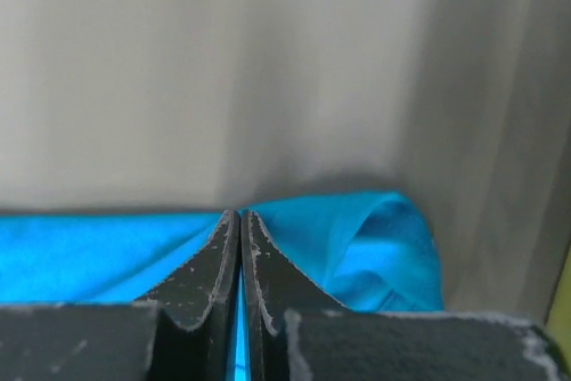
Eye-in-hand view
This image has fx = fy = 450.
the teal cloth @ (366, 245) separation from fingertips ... 1.7 in
